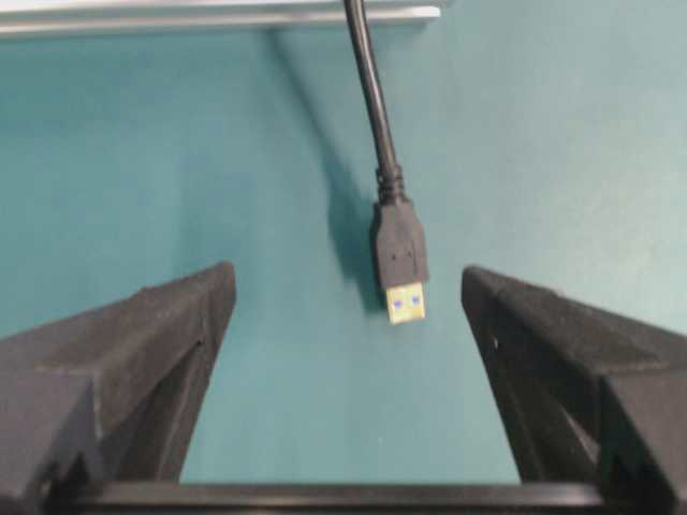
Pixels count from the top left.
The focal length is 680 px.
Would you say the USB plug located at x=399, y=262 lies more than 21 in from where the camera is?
nope
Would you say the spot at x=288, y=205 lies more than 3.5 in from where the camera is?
yep
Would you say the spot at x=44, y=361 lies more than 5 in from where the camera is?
nope
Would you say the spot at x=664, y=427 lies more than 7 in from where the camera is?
nope
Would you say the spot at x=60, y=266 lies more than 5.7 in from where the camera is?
yep
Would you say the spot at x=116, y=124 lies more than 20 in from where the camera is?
nope
